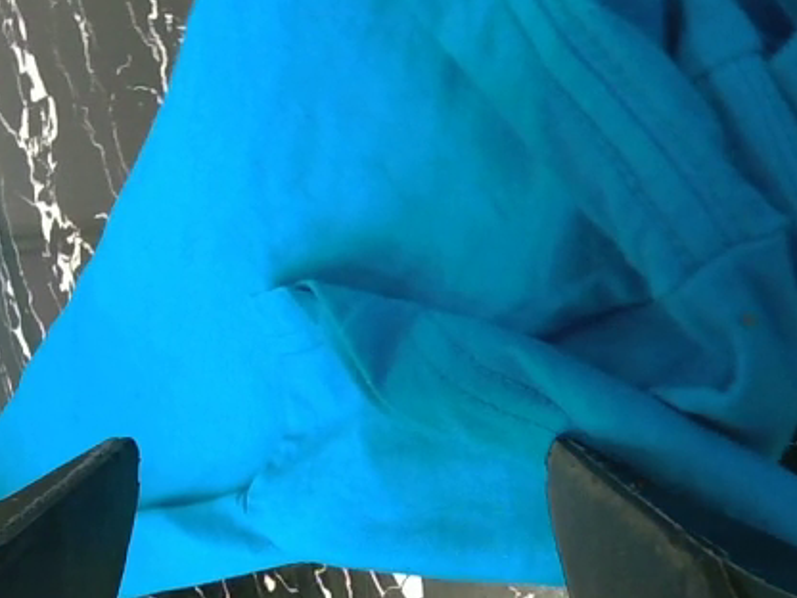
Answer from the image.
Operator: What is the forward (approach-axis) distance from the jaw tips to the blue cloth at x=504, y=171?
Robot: 3.8 centimetres
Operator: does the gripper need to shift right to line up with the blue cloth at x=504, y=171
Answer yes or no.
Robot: Yes
